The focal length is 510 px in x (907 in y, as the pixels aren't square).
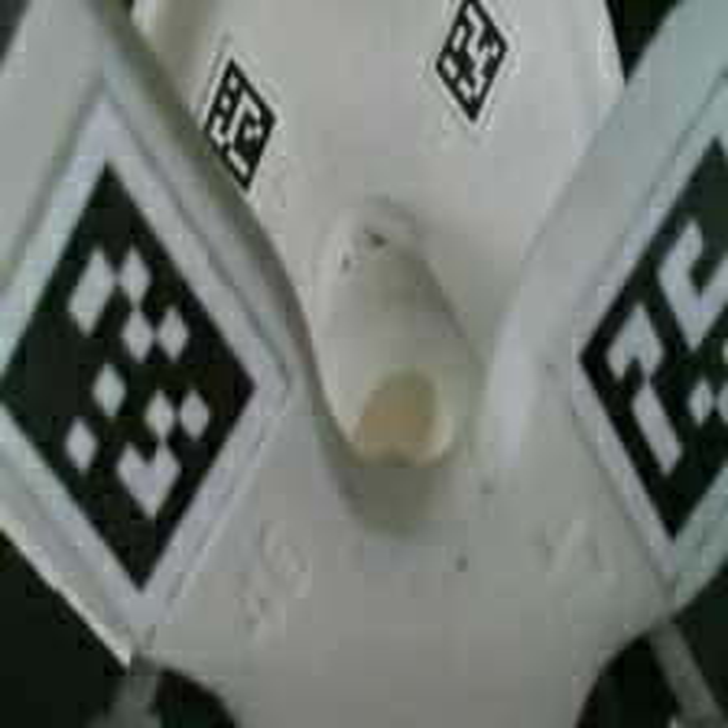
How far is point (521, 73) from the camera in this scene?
0.643 ft

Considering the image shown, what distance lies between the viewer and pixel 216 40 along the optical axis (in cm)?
18.6

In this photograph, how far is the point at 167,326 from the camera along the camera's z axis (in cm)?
5.0

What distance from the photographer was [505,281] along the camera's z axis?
210 mm

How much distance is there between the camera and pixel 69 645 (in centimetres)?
22.4

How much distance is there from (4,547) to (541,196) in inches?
9.30

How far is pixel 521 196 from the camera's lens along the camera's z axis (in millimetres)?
204

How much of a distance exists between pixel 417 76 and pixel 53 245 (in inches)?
6.40

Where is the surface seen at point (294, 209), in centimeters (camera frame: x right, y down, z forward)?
(-2.9, -3.2, 19.8)

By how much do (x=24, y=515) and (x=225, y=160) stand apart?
15.0 centimetres

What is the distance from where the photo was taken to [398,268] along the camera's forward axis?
13.5 centimetres

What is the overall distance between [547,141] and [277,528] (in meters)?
0.175

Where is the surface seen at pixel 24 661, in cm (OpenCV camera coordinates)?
(-15.0, 7.5, 22.4)

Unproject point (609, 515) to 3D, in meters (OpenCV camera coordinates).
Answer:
(0.027, 0.010, 0.058)

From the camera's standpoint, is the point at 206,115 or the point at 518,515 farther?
the point at 206,115

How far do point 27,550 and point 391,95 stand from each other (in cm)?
16.7

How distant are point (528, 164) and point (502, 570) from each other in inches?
6.29

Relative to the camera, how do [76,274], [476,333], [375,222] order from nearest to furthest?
1. [76,274]
2. [375,222]
3. [476,333]

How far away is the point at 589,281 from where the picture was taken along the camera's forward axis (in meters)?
0.052

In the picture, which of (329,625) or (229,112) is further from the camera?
(229,112)

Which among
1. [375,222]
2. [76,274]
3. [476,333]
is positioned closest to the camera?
[76,274]

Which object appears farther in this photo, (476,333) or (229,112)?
(476,333)

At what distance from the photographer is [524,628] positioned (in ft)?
0.204
